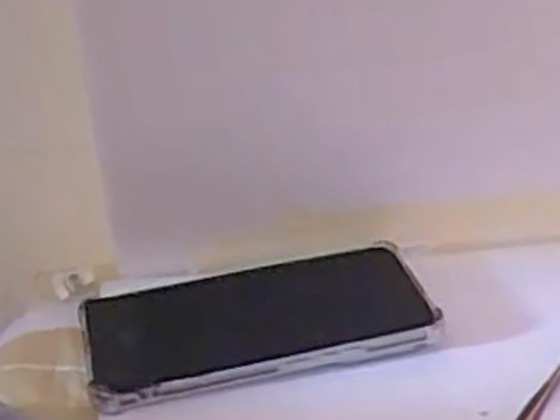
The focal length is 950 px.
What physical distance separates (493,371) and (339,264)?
0.10m

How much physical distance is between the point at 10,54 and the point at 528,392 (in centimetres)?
31.0

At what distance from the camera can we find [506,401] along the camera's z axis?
16.33 inches

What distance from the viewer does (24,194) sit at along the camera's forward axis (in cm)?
57.1

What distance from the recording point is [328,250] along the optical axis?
0.50 m

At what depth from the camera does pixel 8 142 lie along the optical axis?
0.55 metres

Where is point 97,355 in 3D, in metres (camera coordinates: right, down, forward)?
(-0.082, 0.066, 0.435)

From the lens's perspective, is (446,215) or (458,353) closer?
(458,353)

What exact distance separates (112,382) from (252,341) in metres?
0.07

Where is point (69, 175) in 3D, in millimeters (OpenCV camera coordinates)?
(-122, -20, 556)

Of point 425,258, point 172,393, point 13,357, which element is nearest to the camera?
point 172,393

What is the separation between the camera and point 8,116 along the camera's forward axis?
53.7cm

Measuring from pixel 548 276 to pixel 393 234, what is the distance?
0.271 ft

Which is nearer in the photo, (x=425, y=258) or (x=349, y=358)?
(x=349, y=358)

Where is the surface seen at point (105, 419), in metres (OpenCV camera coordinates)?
(-0.075, 0.090, 0.413)

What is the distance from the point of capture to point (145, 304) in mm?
472

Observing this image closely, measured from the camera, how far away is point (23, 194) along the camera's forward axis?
57.1cm

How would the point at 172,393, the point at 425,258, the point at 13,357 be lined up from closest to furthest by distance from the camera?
the point at 172,393
the point at 13,357
the point at 425,258

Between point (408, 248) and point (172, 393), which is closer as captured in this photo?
point (172, 393)

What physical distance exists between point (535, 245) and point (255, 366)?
18.1 centimetres

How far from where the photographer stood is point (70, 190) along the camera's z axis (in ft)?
1.84

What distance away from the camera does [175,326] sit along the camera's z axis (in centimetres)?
45.2
